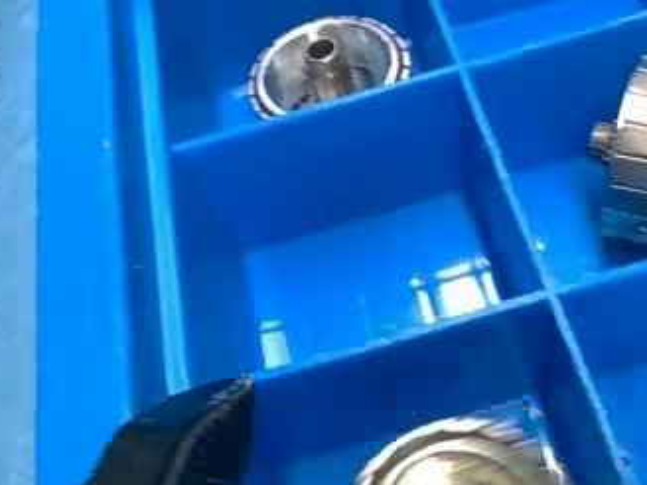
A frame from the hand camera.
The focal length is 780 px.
Query: Less than 0.3 m from the camera: is that where the point at [18, 198] is? (Y/N)
Result: Y
Query: By how much does the camera's distance to the point at [174, 58] exceed its distance to the point at [350, 355]? A rough figure will do.
Result: Roughly 0.05 m
Query: Range to the point at [198, 328]? A rough figure will do.
Result: Roughly 0.13 m
